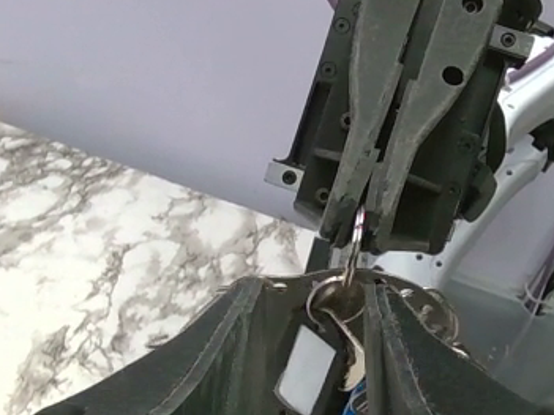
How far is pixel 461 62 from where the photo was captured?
0.213 metres

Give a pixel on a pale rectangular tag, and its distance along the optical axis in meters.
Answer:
(303,371), 0.181 meters

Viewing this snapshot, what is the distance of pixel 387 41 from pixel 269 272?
563 mm

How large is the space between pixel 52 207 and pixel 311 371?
2.078 feet

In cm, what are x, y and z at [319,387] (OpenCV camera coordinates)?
(1.3, 5.4, 18.6)

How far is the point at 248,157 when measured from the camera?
852mm

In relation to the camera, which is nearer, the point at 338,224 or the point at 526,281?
the point at 338,224

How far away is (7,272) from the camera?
2.133 feet

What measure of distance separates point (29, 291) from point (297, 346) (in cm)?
52.4

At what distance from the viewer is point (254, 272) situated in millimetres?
756

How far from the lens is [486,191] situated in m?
0.372

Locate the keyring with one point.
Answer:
(346, 284)

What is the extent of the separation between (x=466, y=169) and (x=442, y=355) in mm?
151

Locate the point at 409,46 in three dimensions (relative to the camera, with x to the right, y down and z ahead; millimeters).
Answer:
(48, -58, 220)

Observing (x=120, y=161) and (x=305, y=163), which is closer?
(x=305, y=163)

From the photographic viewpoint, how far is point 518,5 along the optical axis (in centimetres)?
29.9

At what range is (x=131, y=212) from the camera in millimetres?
784

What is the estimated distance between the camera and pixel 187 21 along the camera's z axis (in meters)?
0.777

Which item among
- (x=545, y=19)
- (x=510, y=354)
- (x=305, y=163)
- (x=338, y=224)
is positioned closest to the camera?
(x=338, y=224)
